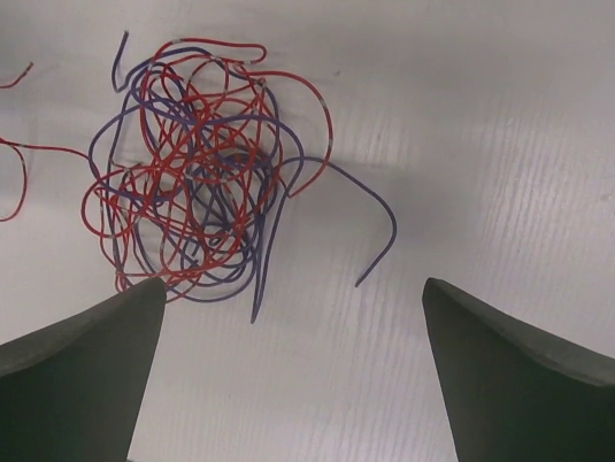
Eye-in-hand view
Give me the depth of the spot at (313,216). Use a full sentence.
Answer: Along the camera's viewing axis, the spot at (313,216) is 23.0 cm out.
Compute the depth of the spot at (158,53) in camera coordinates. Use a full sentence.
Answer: The image puts the spot at (158,53) at a depth of 23.5 cm.
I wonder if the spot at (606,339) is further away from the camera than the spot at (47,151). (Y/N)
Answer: N
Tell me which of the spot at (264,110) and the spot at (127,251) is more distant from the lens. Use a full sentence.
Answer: Ranking the spot at (264,110) and the spot at (127,251) by depth, the farther comes out as the spot at (127,251).
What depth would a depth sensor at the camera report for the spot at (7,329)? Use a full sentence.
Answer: The depth of the spot at (7,329) is 29.6 cm.
